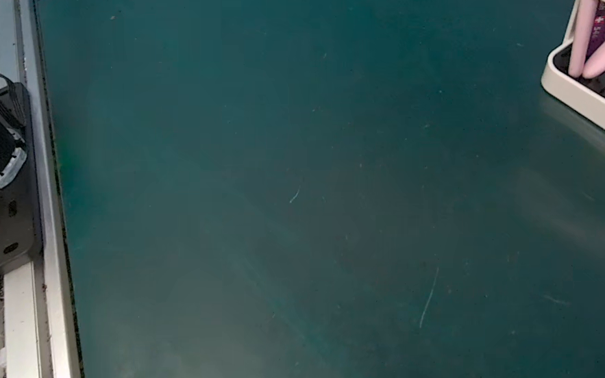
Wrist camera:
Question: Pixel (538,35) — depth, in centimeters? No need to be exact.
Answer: about 38 centimeters

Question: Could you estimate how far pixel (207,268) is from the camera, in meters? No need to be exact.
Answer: about 0.31 meters

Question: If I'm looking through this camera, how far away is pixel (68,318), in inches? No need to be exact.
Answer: about 12 inches

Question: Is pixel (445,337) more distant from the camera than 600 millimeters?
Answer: no

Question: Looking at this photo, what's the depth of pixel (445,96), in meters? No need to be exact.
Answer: about 0.36 meters

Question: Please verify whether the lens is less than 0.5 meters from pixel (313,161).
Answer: yes

